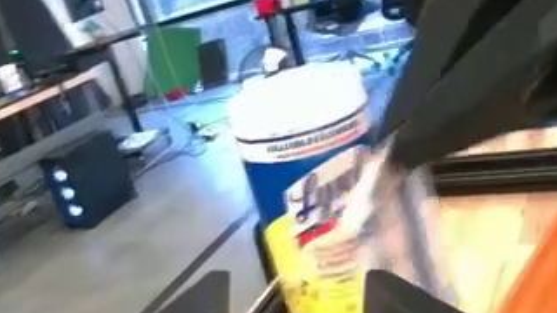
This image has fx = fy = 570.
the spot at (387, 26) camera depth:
4300 millimetres
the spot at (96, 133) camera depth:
3851 millimetres
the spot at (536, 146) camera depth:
706 millimetres
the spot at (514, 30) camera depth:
124 millimetres
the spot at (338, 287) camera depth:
448 millimetres
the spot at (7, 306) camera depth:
2834 millimetres
